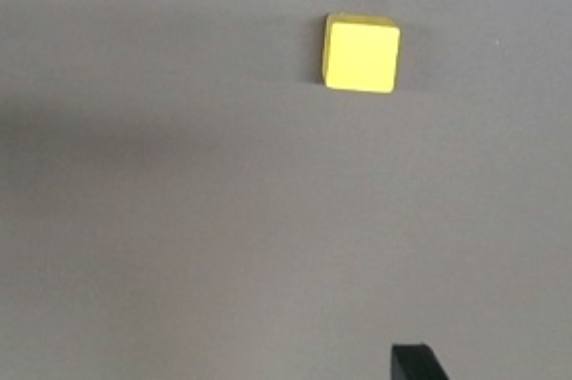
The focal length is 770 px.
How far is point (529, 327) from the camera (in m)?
0.647
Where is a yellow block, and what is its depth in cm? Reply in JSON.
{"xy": [359, 58], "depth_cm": 55.6}
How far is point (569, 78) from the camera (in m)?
0.595
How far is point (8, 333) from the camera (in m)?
0.689
